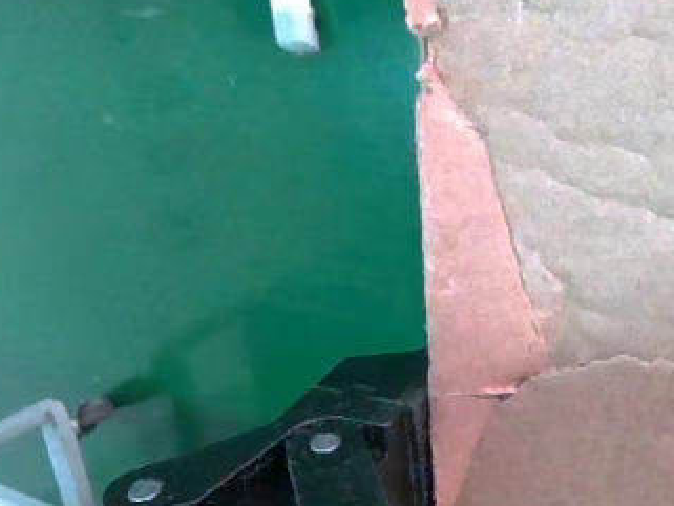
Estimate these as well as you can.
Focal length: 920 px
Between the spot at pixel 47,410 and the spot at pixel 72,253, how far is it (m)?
0.34

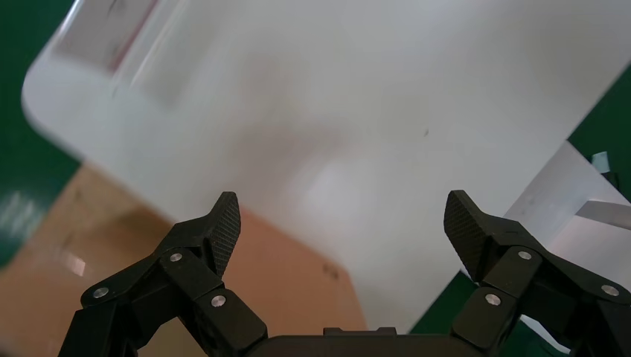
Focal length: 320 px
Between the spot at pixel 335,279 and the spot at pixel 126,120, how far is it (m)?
0.35

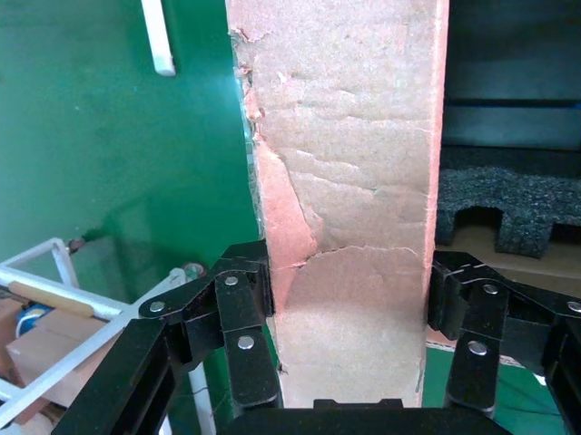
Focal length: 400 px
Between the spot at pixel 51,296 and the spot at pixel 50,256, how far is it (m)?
0.78

